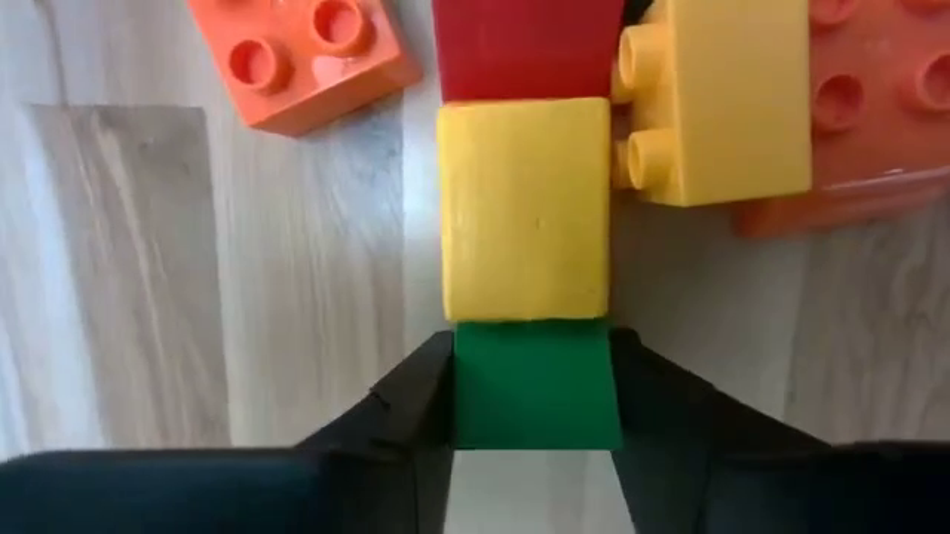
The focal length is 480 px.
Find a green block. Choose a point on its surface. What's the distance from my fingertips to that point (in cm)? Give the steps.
Where the fingertips would meet: at (524, 355), depth: about 11.0 cm
Green block: at (536, 395), depth: about 8.2 cm
Forward = object depth - fingertip depth = 8.2 - 11.0 = -2.8 cm
Right of the fingertips: about 0.0 cm
Down from the fingertips: about 0.2 cm
Total distance = sqrt(forward^2 + right^2 + down^2) = sqrt((-2.8)^2 + 0.0^2 + 0.2^2) = 2.8 cm
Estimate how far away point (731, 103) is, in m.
0.067
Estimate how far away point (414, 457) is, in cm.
6.2
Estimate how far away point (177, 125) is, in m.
0.101
